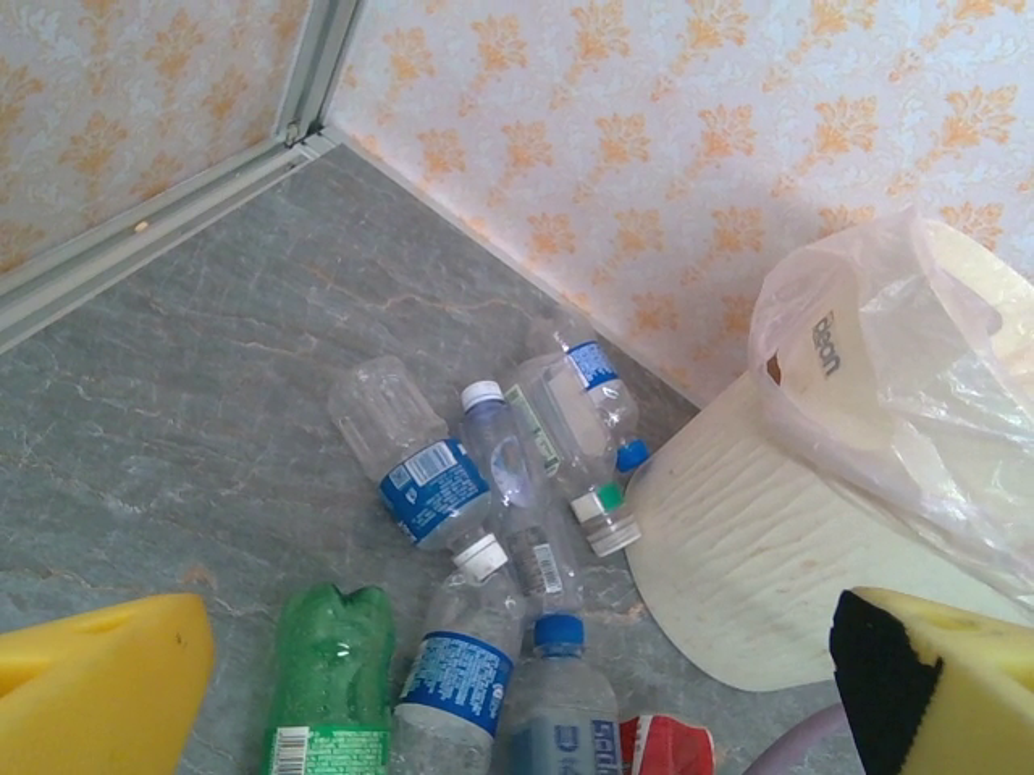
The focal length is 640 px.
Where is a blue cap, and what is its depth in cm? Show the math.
Pixel: (558, 628)
Edges: (535, 630), (583, 629)
Span in pixels = sqrt((583 - 535)^2 + (630 - 629)^2) = 48 px
Real span ≈ 3.2 cm
Distance = focal length * real span / span in pixels = 640 * 3.2 / 48 = 42.7 cm
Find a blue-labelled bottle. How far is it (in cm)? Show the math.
Pixel: (437, 493)
Edges: (355, 368), (487, 573)
Span in pixels = sqrt((487 - 355)^2 + (573 - 368)^2) = 244 px
Real span ≈ 15.9 cm
Distance = focal length * real span / span in pixels = 640 * 15.9 / 244 = 41.7 cm
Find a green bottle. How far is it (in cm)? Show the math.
Pixel: (335, 638)
Edges: (278, 677), (389, 684)
Span in pixels = sqrt((389 - 278)^2 + (684 - 677)^2) = 111 px
Real span ≈ 5.5 cm
Distance = focal length * real span / span in pixels = 640 * 5.5 / 111 = 31.7 cm
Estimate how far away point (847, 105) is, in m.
0.523
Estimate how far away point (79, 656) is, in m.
0.072
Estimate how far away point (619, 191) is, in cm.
63.0
